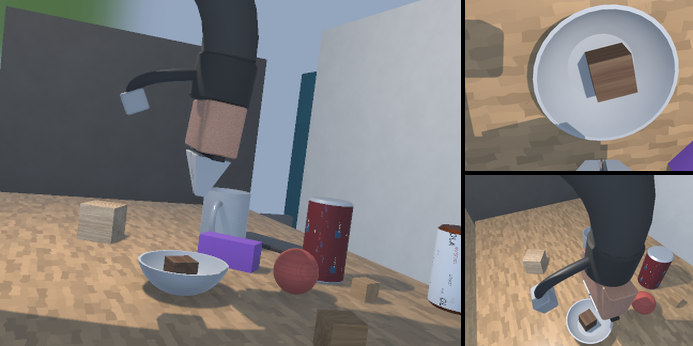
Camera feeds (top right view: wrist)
to reach the cube at x=611, y=72 do the jaws go right? Write 1 for yes and 0 for no.
1
Right or left: which way to slide the gripper toward the bowl?
left
How far does the bowl lie from the point of view of this shot (meters)?
0.222m
